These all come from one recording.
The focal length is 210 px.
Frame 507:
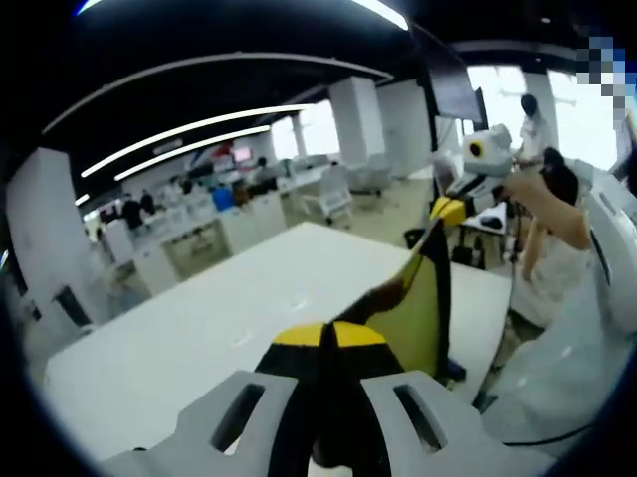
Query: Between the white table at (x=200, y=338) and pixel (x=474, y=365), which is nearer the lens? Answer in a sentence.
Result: That's pixel (x=474, y=365).
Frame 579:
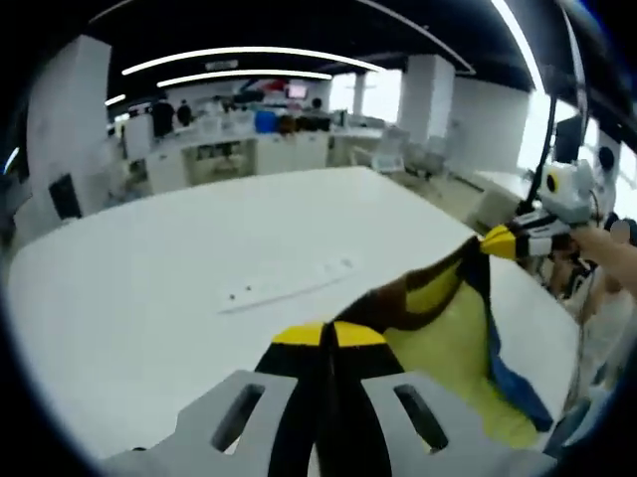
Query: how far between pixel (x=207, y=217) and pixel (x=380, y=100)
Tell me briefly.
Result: Roughly 21.0ft.
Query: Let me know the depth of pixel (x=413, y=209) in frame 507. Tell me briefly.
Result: Somewhere near 10.9ft.
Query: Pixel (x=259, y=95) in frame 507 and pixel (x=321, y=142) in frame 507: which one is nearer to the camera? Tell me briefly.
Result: Looks like pixel (x=259, y=95) in frame 507.
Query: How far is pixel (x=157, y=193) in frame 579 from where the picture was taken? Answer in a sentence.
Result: The depth is 5.1ft.
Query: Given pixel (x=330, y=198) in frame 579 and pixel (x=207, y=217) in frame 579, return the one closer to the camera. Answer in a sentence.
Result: It's pixel (x=207, y=217) in frame 579.
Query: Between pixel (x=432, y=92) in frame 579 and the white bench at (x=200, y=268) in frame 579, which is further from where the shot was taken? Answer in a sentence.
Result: The more distant is pixel (x=432, y=92) in frame 579.
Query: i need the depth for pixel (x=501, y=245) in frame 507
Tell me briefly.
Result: Close to 5.9ft.
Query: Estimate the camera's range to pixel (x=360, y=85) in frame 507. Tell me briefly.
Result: About 11.4ft.
